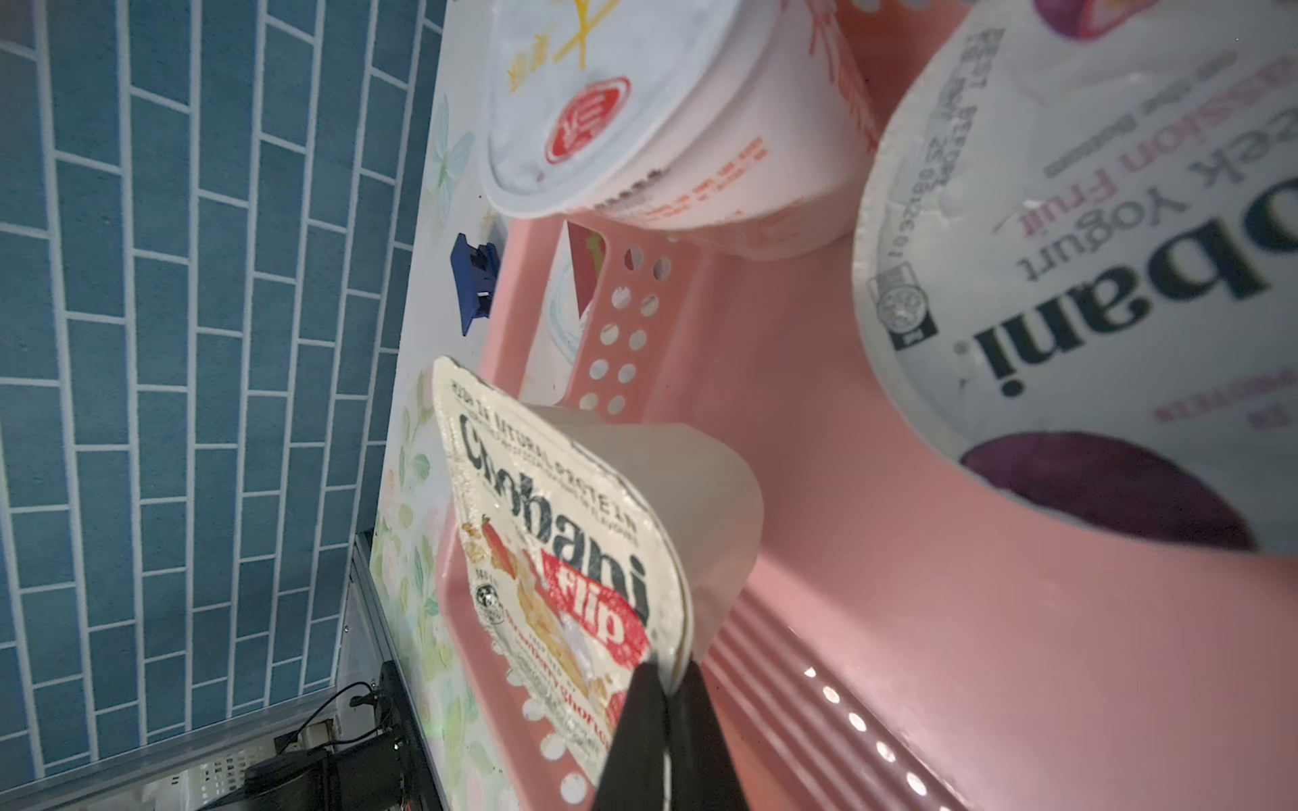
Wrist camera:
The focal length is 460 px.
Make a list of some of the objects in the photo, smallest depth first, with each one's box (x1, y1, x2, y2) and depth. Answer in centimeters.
- pink plastic basket: [438, 0, 1298, 811]; 14.0 cm
- blue plastic clip: [450, 233, 500, 336]; 32.8 cm

